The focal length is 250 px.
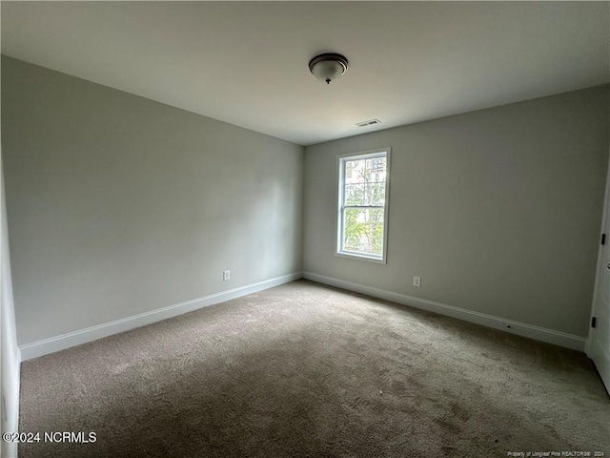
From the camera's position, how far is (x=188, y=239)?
10.4ft

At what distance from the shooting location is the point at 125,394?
1785 millimetres

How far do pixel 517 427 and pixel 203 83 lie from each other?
11.7ft

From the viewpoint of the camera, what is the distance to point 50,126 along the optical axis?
2.19 meters

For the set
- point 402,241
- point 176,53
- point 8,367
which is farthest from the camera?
point 402,241

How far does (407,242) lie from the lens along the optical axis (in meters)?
3.52

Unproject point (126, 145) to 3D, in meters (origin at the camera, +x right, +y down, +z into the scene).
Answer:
(-1.85, -0.86, 2.61)

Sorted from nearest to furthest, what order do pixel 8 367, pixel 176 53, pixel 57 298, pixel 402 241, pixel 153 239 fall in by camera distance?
1. pixel 8 367
2. pixel 176 53
3. pixel 57 298
4. pixel 153 239
5. pixel 402 241

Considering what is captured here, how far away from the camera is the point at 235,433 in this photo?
1493 mm

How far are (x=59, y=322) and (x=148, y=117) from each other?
86.0 inches

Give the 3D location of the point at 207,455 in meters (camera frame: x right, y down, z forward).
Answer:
(-0.53, 1.22, 1.36)

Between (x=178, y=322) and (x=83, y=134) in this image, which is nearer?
(x=83, y=134)

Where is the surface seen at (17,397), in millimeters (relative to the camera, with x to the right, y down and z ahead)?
(-1920, 1124, 1684)

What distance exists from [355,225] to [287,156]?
1.68m

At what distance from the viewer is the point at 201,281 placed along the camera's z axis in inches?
131

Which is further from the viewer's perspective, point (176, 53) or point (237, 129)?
point (237, 129)

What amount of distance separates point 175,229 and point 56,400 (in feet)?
5.80

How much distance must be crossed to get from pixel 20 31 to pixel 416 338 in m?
4.07

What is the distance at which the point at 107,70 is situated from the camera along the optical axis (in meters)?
2.18

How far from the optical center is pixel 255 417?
1610mm

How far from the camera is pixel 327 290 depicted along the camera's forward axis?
13.6 feet

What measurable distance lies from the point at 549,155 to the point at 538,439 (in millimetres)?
2470

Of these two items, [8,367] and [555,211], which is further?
[555,211]
